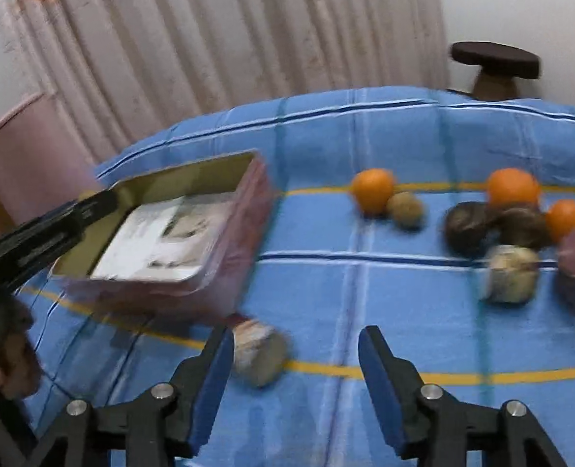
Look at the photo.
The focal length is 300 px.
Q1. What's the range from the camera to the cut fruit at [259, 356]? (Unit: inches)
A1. I'd say 5.6 in.

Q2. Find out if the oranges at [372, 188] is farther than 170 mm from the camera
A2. yes

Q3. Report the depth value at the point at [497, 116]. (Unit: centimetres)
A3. Depth: 19.9 cm.

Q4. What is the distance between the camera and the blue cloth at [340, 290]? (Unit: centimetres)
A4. The camera is 18.6 cm from the blue cloth at [340, 290].

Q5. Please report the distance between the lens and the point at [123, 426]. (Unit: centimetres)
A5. 6.1 cm or so.

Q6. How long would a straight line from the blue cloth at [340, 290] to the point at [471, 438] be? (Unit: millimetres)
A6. About 132 mm apart.

